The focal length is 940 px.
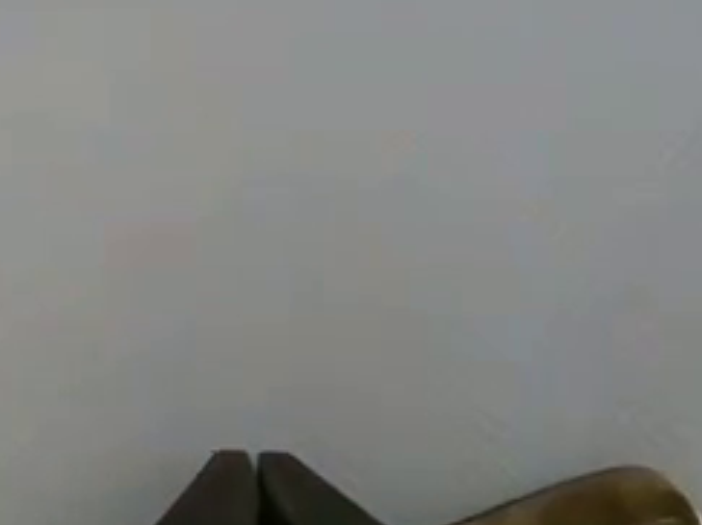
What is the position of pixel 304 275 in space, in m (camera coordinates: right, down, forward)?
(-0.006, 0.002, 0.112)

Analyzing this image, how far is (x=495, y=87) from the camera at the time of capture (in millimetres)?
123

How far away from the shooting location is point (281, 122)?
4.59 inches

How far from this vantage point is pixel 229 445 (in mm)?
106

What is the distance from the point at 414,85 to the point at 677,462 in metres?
0.054

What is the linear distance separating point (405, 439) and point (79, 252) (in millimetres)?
44

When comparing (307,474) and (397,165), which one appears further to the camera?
(397,165)

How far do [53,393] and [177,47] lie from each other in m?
0.046

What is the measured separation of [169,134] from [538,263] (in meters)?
0.047

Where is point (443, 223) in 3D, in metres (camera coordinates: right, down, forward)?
(0.010, -0.004, 0.116)

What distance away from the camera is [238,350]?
10.8cm

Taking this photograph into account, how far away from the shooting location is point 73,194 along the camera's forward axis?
0.361ft

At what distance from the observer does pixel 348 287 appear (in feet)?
0.369

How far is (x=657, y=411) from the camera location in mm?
116

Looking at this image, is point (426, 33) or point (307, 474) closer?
point (307, 474)

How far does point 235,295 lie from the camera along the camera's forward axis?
0.360ft

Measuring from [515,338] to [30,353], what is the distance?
5.7 cm

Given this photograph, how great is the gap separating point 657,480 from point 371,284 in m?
0.039

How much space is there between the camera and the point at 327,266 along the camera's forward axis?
11.3 cm

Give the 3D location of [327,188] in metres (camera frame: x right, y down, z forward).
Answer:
(-0.003, -0.009, 0.115)
